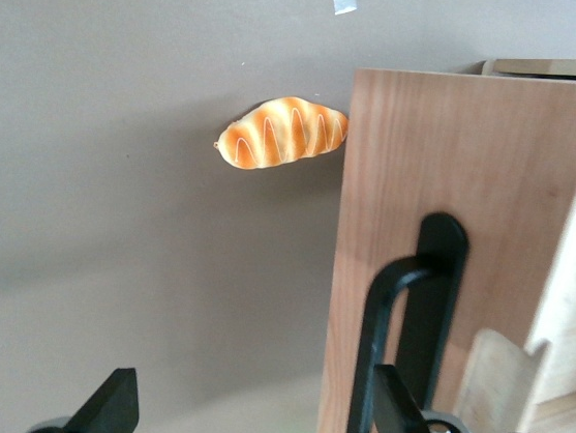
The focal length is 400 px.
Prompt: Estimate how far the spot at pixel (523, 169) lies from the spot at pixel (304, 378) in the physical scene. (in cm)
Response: 46.6 cm

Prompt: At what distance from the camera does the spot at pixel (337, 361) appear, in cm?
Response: 28.2 cm

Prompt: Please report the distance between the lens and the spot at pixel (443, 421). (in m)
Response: 0.106 m

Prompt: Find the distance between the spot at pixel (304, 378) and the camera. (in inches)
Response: 21.5 in

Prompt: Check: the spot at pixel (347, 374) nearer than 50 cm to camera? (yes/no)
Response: Yes

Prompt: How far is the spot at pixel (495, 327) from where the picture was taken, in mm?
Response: 166 mm

